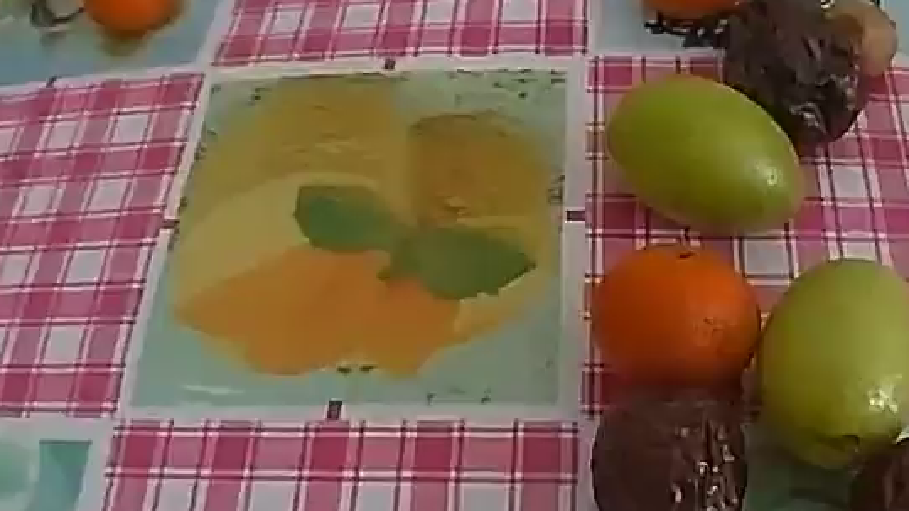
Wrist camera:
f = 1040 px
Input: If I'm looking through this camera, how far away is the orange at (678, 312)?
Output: Around 23.1 centimeters.
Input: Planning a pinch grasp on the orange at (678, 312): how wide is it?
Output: About 3.9 centimeters across.
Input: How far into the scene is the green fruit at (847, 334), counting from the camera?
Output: Somewhere near 22.5 centimeters.
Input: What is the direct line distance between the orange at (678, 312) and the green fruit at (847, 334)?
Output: That's roughly 3.8 centimeters.
